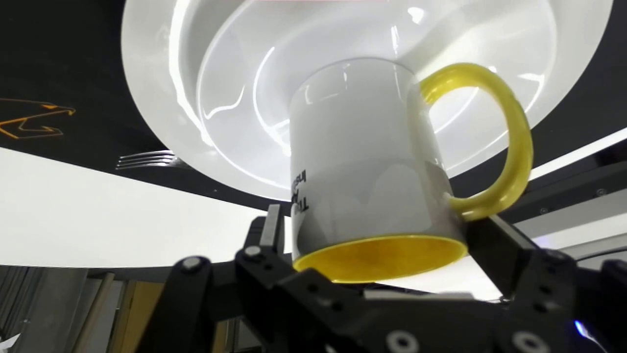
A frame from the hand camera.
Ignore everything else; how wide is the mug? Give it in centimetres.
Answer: 11 cm
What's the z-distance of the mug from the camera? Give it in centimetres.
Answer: 14 cm
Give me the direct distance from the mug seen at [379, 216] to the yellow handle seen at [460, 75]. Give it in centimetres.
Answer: 8 cm
